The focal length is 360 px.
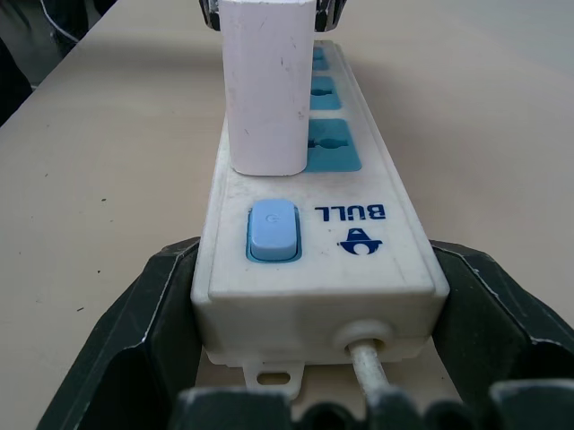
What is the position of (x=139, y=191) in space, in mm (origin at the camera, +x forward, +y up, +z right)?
(144, 9, -59)

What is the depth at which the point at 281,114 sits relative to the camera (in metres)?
0.090

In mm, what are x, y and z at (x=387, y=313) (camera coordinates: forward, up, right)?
(76, -21, 23)

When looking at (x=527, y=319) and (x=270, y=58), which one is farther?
(x=270, y=58)

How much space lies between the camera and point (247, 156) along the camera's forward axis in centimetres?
9.7

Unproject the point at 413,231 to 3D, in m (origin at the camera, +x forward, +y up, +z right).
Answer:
(0.085, -0.004, 0.031)

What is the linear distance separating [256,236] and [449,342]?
48mm

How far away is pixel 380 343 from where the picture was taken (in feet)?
0.275

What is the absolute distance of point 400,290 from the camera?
0.073m

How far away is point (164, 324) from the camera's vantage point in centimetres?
6.2

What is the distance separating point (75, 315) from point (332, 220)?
0.079 m

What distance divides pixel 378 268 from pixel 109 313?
54 millimetres

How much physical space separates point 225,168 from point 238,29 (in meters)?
0.039

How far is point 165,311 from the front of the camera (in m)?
0.064

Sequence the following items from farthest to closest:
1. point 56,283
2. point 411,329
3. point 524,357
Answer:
point 56,283 > point 411,329 > point 524,357

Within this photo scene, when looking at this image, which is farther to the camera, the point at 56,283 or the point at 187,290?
the point at 56,283

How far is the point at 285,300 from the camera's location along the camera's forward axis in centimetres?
7.3

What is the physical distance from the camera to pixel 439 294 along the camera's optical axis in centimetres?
7.4

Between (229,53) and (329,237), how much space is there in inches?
1.94

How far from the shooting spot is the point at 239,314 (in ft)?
0.245

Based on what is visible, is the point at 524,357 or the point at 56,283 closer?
the point at 524,357

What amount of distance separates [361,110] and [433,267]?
0.249 feet

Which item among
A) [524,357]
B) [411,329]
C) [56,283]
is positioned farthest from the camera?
[56,283]
